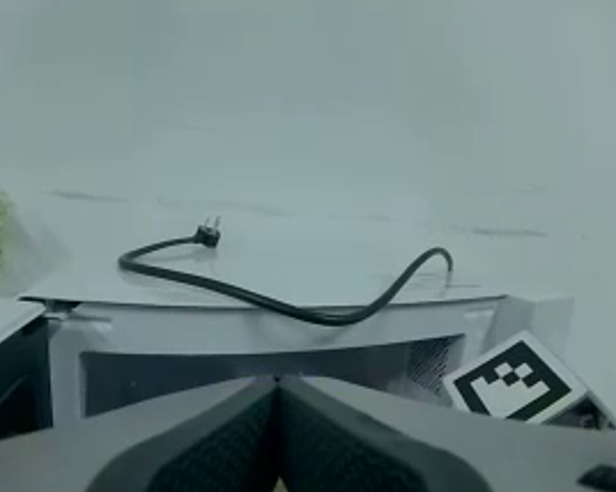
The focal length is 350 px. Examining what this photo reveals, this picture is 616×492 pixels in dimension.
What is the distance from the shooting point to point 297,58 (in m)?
0.52

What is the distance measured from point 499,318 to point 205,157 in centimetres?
42.0

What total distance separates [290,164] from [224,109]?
134 mm

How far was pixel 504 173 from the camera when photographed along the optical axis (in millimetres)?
725

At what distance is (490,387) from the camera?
0.20 m

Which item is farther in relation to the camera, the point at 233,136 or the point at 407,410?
the point at 233,136

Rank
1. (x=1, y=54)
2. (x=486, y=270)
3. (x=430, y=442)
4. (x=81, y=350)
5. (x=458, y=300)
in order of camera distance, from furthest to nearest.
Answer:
(x=486, y=270) > (x=1, y=54) > (x=458, y=300) > (x=81, y=350) > (x=430, y=442)

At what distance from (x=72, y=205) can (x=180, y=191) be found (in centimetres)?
15.4

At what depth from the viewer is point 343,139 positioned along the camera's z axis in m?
0.56

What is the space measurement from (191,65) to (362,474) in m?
0.54

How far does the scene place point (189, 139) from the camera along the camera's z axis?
0.47m

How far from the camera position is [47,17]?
0.37 metres

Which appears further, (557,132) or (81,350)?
(557,132)

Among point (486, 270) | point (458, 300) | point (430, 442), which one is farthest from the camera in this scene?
point (486, 270)

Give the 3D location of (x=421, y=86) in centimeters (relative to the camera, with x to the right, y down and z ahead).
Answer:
(22.8, -30.8, 62.1)

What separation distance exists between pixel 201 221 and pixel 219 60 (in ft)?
0.83

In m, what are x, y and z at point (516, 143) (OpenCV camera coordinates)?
(0.498, -0.230, 0.740)

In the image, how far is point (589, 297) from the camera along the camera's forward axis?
3.032 ft

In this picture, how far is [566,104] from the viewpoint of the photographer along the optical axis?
83.5 centimetres

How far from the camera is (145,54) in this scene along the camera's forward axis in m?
0.43

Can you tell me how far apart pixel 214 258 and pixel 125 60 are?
32.3cm

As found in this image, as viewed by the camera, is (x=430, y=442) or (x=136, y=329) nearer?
(x=430, y=442)

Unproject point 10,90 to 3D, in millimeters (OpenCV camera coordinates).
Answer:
(-426, -211, 364)
